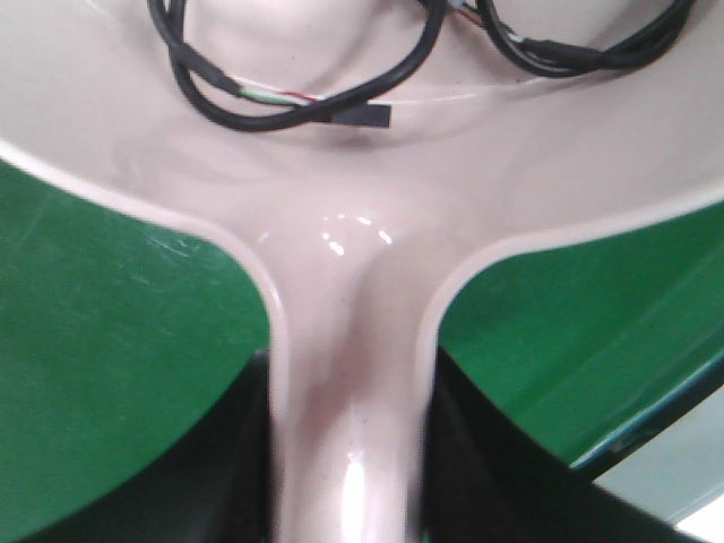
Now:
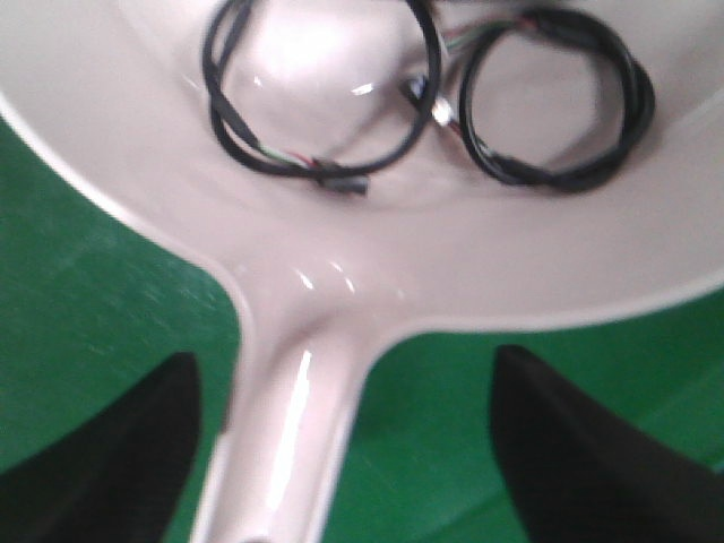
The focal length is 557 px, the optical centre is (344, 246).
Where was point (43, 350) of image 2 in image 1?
[29, 323]
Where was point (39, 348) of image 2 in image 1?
[24, 323]
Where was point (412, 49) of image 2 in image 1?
out of view
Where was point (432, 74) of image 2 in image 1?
out of view
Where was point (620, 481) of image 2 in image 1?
on the gripper
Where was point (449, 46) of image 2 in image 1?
out of view
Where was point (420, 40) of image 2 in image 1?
out of view
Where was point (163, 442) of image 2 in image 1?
on the gripper
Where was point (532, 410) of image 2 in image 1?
on the gripper
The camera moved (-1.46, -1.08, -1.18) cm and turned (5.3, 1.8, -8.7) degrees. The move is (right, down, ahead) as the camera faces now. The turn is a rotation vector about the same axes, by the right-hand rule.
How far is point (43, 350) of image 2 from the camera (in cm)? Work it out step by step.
In image 1: (29, 323)
Lens distortion: small
Without the rotation = (29, 323) rotated by (-5.3, -1.8, 8.7) degrees = (-11, 326)
Shift in x = -11 - 43 = -54 px
Pixels from centre = -11 - 344 = -355 px
Depth = (focal length × move right - pixels from centre × move ahead) / shift = (557 × (-1.46) - (-355) × (-1.18)) / (-54) = (-813.22 - 418.9) / (-54) = -1232.12 / (-54) = 22.8 cm
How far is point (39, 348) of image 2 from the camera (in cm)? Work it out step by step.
In image 1: (24, 323)
Lens distortion: small
Without the rotation = (24, 323) rotated by (-5.3, -1.8, 8.7) degrees = (-16, 325)
Shift in x = -16 - 39 = -55 px
Pixels from centre = -16 - 344 = -360 px
Depth = (focal length × move right - pixels from centre × move ahead) / shift = (557 × (-1.46) - (-360) × (-1.18)) / (-55) = (-813.22 - 424.8) / (-55) = -1238.02 / (-55) = 22.5 cm
